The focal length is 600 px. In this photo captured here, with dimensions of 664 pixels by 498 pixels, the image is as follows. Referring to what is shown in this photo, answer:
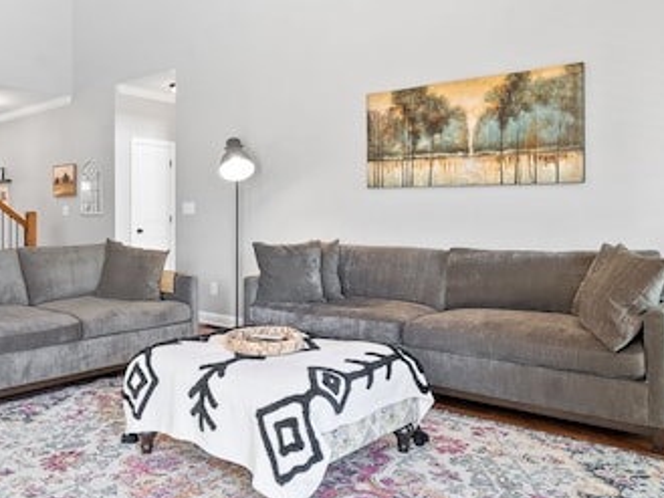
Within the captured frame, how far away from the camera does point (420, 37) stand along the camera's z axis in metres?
4.59

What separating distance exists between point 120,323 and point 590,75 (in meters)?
3.29

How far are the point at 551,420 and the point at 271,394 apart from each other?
1903mm

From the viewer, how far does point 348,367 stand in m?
2.54

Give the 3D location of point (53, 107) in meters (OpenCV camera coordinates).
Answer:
(-3.63, -1.85, 7.24)

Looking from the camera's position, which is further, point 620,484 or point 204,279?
point 204,279

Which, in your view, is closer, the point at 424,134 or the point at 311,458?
the point at 311,458

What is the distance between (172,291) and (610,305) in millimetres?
2689

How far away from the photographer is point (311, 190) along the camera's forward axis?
5.14m

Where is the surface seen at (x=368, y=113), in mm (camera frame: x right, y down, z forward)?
(251, -1063, 4820)

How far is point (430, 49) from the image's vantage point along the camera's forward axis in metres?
4.55

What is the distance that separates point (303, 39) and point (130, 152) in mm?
2877

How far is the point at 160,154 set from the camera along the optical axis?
7445 millimetres

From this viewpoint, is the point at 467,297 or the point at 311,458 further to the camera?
the point at 467,297

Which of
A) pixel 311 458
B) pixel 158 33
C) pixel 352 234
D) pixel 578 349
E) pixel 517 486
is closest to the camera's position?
pixel 311 458

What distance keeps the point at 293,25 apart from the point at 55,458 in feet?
13.0

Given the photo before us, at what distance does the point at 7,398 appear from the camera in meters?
3.22

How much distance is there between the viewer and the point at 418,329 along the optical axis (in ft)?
12.0

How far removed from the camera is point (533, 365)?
133 inches

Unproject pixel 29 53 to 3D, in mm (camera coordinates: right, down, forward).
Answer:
(-3534, -2299, 6411)

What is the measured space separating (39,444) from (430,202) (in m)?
3.12

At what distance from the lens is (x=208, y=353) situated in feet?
8.70

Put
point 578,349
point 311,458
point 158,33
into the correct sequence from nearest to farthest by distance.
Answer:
1. point 311,458
2. point 578,349
3. point 158,33
